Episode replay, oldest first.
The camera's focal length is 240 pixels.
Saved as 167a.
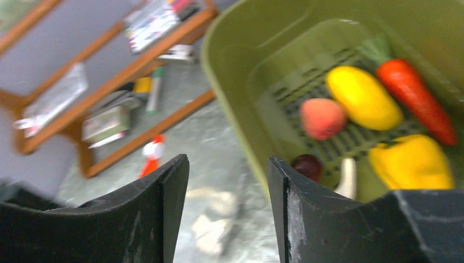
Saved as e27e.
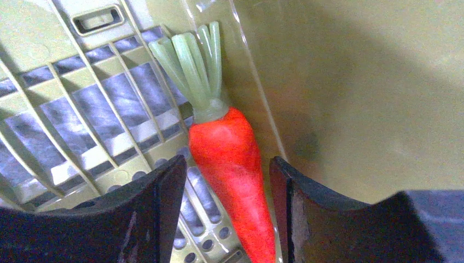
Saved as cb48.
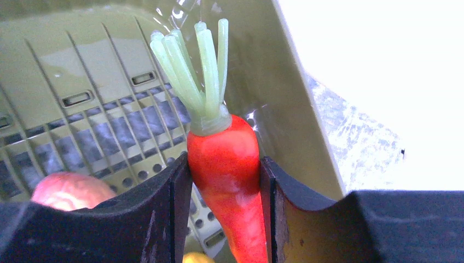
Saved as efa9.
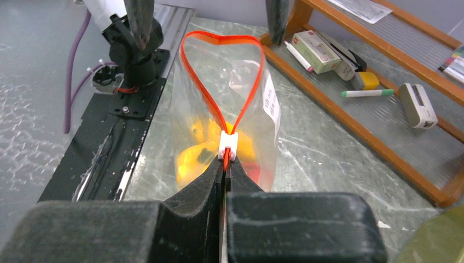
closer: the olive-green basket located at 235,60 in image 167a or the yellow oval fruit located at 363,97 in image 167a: The yellow oval fruit
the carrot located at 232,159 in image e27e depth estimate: 0.141m
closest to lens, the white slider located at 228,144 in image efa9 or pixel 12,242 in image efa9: Pixel 12,242 in image efa9
